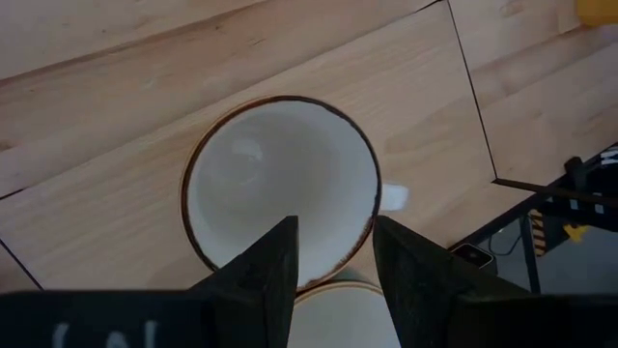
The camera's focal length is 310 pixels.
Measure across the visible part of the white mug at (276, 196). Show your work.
Real size ~ 9.1 cm
Opposite edges: (208, 265), (352, 121)
Size in pixels = sqrt((352 - 208)**2 + (265 - 121)**2) = 204 px
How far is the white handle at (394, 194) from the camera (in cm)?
31.0
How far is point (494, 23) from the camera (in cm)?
37.4
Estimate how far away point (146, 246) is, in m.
0.241
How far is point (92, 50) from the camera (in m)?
0.244
